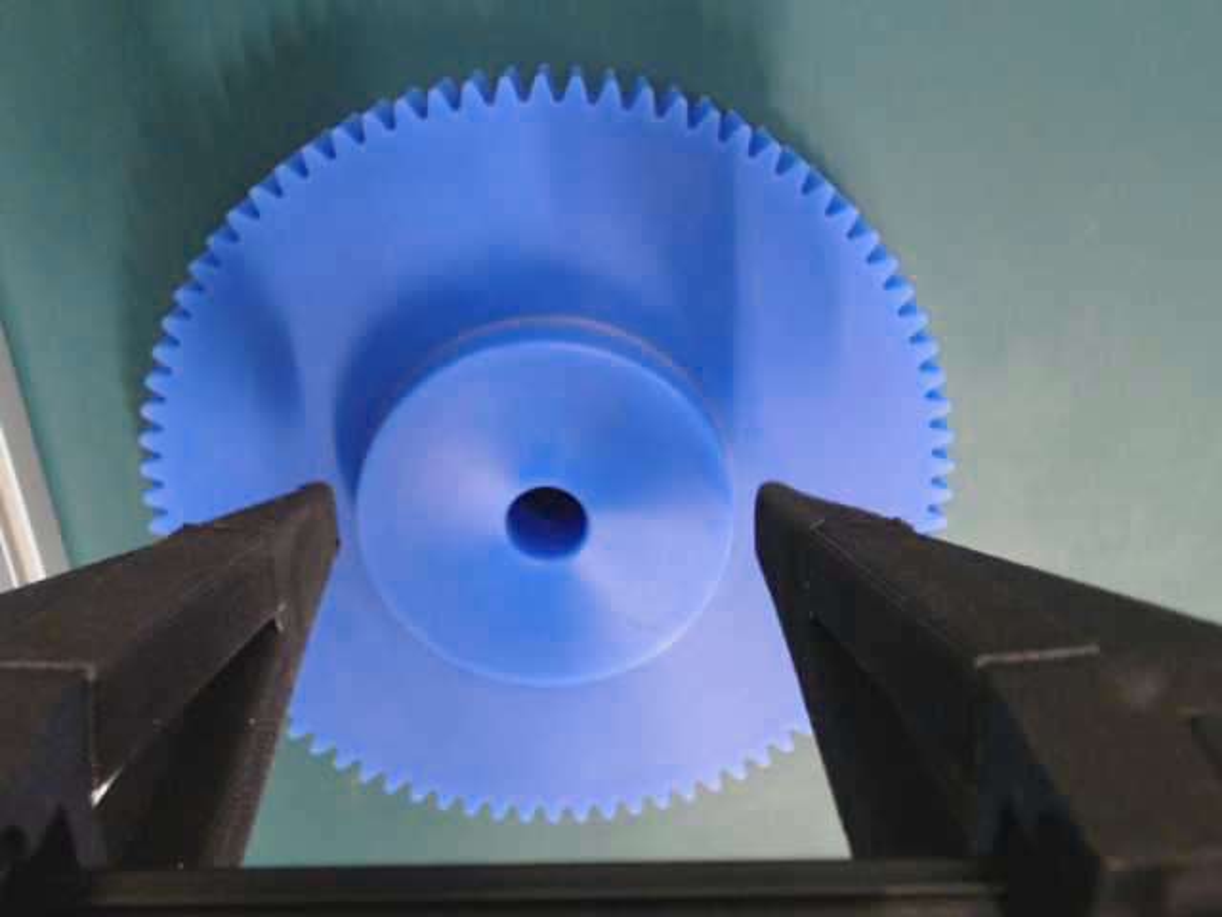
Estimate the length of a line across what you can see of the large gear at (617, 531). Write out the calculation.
True size: about 13.0 cm
Edge pixels: (340, 127), (769, 752)
Size in pixels = sqrt((769 - 340)^2 + (752 - 127)^2) = 758 px
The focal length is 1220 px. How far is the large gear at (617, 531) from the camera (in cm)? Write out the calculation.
Distance = focal length * true size / size in pixels = 1220 * 13.0 / 758 = 20.9 cm
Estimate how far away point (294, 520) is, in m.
0.142
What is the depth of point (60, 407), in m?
0.209
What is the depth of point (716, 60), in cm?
19.0
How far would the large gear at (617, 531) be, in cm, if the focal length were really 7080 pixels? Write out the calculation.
Distance = focal length * true size / size in pixels = 7080 * 13.0 / 758 = 121.4 cm
